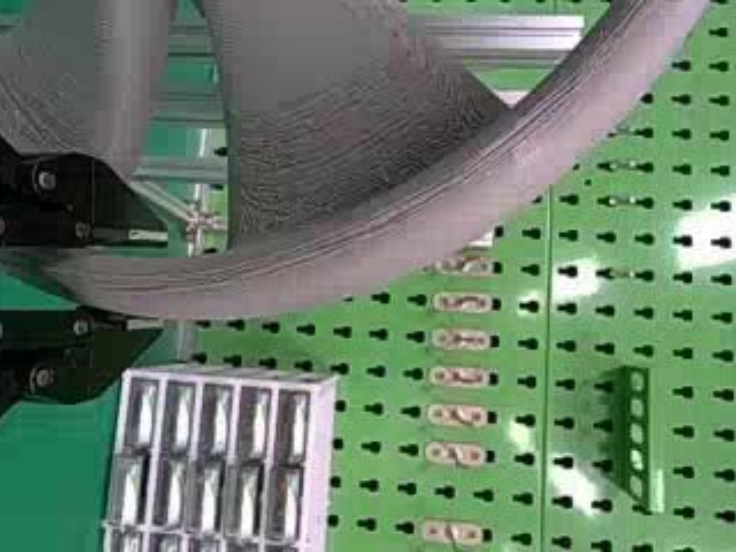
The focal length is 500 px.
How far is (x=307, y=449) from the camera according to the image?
51.3 centimetres

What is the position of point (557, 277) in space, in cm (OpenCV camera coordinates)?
(25.5, 0.2, 66.8)

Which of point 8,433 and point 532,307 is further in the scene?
point 532,307

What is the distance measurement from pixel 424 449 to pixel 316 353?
0.629ft

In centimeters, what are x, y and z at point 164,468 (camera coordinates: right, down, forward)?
(-21.8, 20.5, 52.4)

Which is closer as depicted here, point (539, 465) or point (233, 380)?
point (233, 380)

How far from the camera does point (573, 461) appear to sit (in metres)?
0.636

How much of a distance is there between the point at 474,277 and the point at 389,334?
13.9cm

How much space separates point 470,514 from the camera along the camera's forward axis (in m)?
0.634

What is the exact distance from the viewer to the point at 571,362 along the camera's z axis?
2.140ft

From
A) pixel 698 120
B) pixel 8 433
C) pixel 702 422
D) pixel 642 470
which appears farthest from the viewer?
pixel 698 120

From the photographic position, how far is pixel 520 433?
64.3cm

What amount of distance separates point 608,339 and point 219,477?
1.664 ft

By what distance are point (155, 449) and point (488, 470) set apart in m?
0.406

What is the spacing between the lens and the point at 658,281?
2.156ft

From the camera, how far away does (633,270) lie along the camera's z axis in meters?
0.662

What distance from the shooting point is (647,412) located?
1.901 feet

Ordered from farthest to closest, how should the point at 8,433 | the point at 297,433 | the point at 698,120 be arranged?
the point at 698,120, the point at 297,433, the point at 8,433

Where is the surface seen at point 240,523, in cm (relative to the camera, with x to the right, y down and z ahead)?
(-13.0, 25.2, 50.0)

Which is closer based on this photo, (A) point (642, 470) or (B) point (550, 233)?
(A) point (642, 470)

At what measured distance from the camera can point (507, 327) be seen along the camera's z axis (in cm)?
66.4

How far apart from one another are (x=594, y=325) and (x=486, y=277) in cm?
15.4

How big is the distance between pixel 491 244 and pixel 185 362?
444mm
